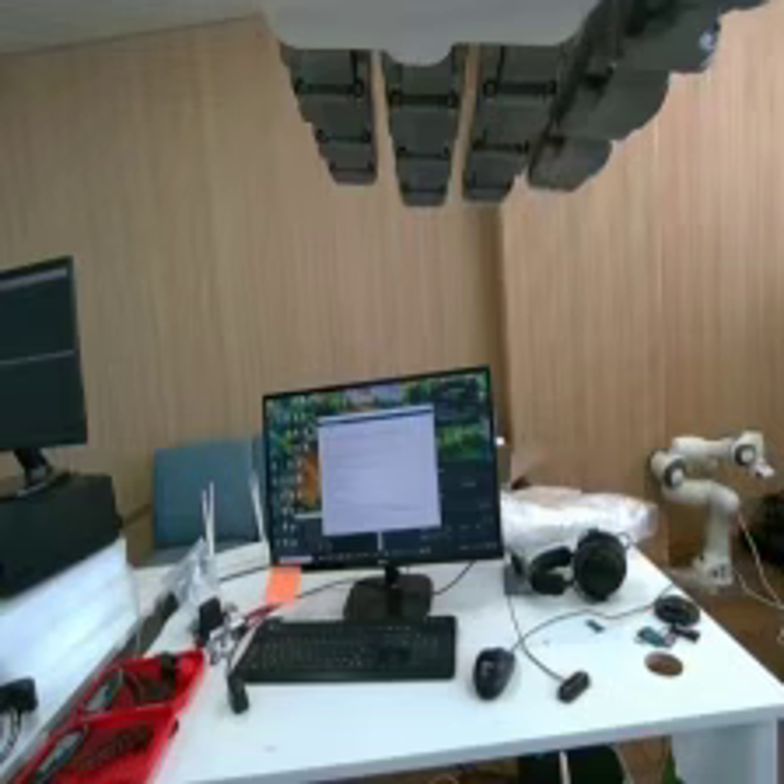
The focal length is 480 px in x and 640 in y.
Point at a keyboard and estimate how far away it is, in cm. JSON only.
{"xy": [281, 652], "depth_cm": 96.0}
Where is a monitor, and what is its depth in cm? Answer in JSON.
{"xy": [393, 474], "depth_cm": 107.6}
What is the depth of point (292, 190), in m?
2.634
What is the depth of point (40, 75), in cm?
259.5
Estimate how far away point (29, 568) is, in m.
1.011
